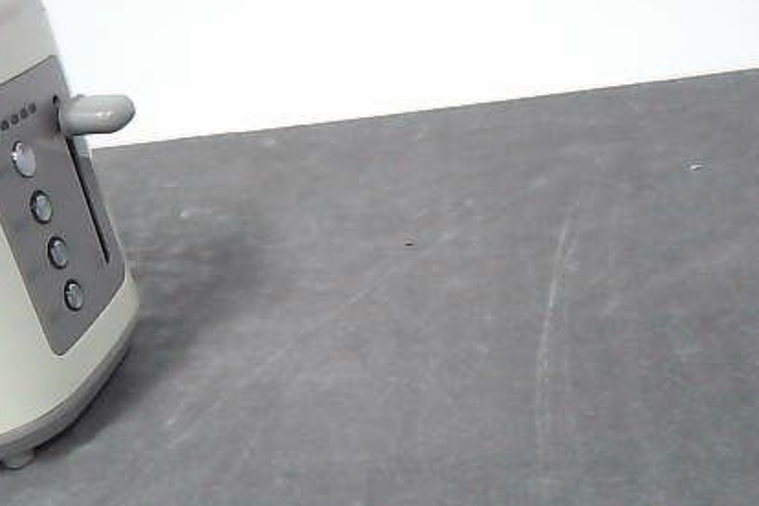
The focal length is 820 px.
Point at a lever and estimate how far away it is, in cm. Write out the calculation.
Position in the image: (103, 112)
Edges: (59, 115), (132, 115)
Apparent size = 132 - 59 = 73 px
Actual size ~ 3.0 cm
Depth = focal length * actual size / apparent size = 820 * 3.0 / 73 = 33.7 cm
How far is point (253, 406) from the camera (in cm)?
38.5
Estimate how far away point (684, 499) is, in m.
0.294
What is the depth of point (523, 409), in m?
0.352
